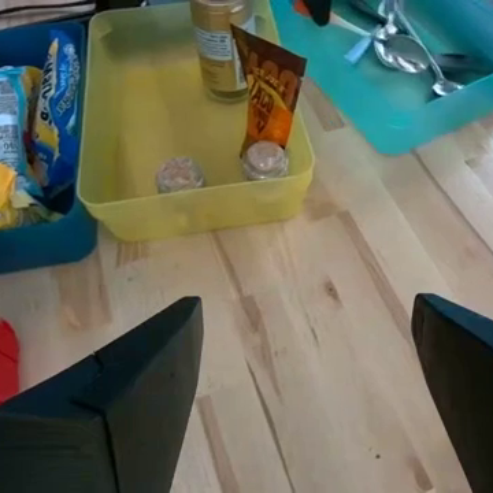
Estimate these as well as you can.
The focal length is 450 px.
### Between the seasoning jar at pixel (x=215, y=33) and the orange packet, which lies closer to the gripper fingers?
the orange packet

### Can you confirm the yellow tray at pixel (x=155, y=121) lies to the right of the end effector? Write 1 for yes and 0 for no.
0

### Tell me the distance between the camera and the yellow tray. Don't use digits.
forty-seven centimetres

